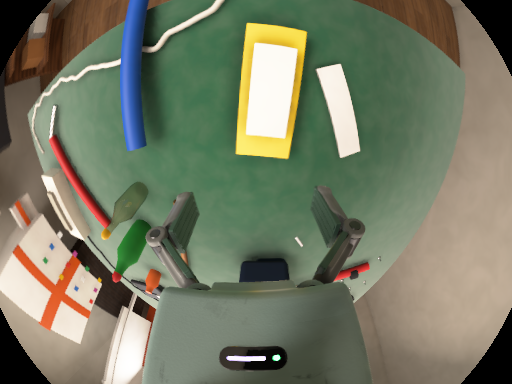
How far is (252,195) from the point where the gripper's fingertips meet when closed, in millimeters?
231

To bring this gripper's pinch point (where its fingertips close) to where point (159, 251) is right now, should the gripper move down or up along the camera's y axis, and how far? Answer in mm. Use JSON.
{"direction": "down", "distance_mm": 30}

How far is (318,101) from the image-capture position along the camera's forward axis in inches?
10.10

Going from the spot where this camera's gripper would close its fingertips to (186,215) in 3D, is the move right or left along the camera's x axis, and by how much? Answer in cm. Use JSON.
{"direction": "left", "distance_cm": 4.9}

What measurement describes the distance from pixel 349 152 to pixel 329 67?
0.171m

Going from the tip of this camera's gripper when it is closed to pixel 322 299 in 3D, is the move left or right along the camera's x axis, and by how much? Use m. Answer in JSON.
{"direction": "right", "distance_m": 0.024}

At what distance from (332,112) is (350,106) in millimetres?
40

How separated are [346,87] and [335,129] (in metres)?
0.084

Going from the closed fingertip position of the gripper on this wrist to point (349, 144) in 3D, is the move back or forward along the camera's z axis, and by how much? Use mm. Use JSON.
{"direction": "forward", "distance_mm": 156}

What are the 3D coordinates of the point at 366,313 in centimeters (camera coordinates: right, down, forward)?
(231.9, 255.0, 235.6)

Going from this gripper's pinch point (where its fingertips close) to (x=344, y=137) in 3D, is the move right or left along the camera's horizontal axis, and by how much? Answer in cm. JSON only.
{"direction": "right", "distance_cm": 17.3}

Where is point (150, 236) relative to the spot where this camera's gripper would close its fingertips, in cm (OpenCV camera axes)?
(-6.3, 2.0, -4.9)

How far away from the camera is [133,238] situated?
0.350m

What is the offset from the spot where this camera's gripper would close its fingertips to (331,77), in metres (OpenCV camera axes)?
(0.131, -0.203, 0.087)

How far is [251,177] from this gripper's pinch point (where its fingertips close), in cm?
21.0

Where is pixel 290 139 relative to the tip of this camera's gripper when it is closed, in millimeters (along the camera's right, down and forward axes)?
(58, -93, 127)

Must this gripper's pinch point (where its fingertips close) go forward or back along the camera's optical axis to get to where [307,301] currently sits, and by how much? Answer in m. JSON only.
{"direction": "back", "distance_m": 0.091}

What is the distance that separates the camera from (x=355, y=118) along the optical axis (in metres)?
0.269

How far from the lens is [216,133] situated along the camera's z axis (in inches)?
11.43

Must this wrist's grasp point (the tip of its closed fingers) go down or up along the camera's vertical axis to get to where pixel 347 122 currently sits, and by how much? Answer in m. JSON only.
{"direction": "up", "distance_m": 0.138}
